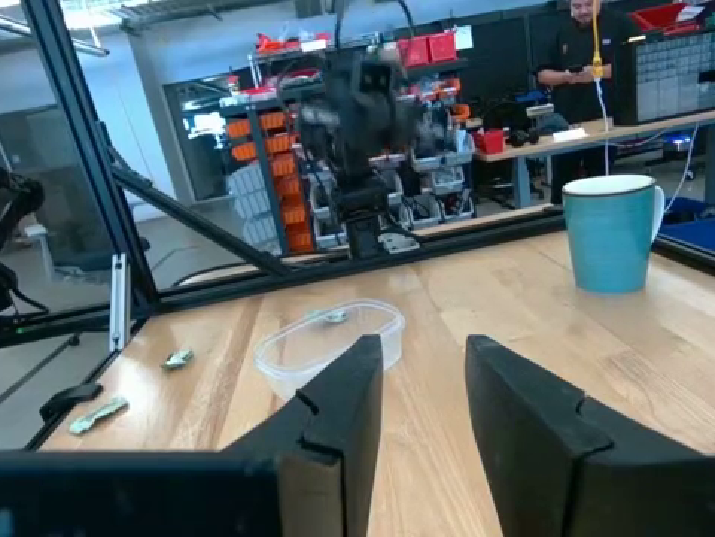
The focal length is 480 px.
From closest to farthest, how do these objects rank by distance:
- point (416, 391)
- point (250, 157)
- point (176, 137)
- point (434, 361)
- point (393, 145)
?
point (416, 391) → point (434, 361) → point (393, 145) → point (250, 157) → point (176, 137)

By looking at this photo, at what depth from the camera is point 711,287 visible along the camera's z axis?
49.8 centimetres

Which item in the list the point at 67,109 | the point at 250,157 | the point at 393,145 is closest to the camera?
the point at 393,145

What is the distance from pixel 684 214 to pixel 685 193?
70.3cm

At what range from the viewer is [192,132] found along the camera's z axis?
4.578 m

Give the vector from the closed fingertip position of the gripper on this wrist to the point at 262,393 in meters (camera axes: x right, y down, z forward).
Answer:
(-0.107, 0.104, 0.368)

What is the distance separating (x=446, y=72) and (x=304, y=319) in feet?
6.078

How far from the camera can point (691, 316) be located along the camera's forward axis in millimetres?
450

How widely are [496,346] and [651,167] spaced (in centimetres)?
435.6

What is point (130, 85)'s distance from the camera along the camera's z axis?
4477 millimetres

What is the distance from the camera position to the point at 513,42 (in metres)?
3.126

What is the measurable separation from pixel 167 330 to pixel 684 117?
258.2cm

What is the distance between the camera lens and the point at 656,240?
0.620 meters

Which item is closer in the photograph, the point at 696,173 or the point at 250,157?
the point at 250,157

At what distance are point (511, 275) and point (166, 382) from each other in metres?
0.444

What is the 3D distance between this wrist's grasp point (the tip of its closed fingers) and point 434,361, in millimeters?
371

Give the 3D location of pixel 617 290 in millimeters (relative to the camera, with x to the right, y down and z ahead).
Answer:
(289, 24, 524)

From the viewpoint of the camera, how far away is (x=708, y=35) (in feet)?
7.095

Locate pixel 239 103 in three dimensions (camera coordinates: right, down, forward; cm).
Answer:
(-62.2, -86.5, 255.3)

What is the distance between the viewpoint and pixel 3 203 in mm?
753

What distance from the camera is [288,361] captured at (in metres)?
0.525

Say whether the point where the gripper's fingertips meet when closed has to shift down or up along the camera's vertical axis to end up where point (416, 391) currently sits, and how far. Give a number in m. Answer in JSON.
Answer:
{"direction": "down", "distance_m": 0.091}

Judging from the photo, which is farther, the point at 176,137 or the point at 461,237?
the point at 176,137

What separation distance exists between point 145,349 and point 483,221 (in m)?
0.570

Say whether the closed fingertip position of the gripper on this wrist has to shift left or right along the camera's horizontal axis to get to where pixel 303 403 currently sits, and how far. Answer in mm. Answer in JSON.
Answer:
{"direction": "left", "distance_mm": 22}

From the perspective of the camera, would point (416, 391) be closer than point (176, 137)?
Yes

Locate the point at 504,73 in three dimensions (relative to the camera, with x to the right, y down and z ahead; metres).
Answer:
(0.980, -1.297, 3.177)
